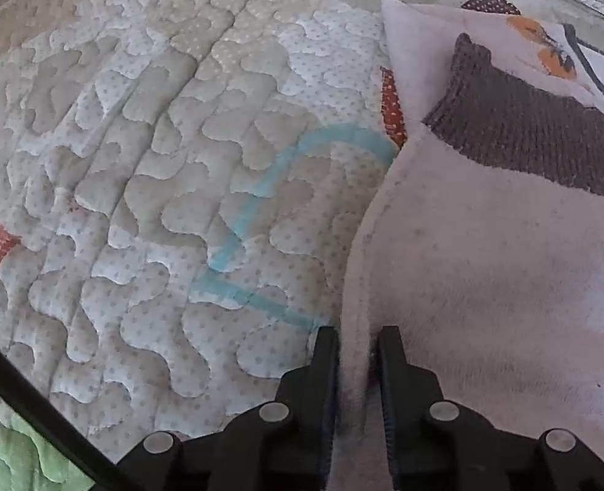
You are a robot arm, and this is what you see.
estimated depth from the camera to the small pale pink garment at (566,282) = 4.6in
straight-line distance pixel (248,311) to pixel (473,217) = 3.5in
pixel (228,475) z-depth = 2.3in
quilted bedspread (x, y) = (117,171)
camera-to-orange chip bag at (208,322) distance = orange chip bag not found
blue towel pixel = not in view
